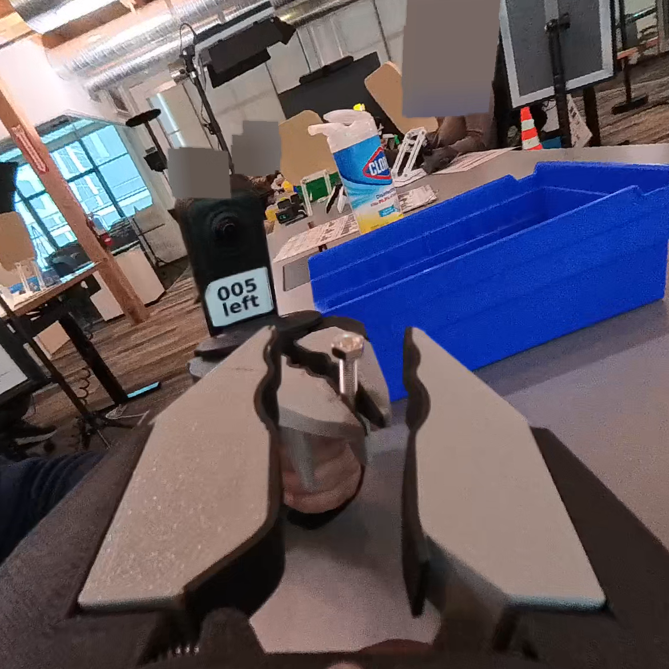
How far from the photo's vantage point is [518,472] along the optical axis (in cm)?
8.0

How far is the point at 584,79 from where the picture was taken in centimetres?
120.8

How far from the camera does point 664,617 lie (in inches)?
2.22

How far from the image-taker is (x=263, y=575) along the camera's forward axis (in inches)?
2.74

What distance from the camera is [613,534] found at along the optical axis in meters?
0.068

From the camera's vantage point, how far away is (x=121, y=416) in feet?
9.392

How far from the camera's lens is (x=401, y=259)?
543mm

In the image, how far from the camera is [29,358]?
2.656 feet

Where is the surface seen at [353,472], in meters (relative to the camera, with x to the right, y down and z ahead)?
(0.012, 0.084, 0.263)

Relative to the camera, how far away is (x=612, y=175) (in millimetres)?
406
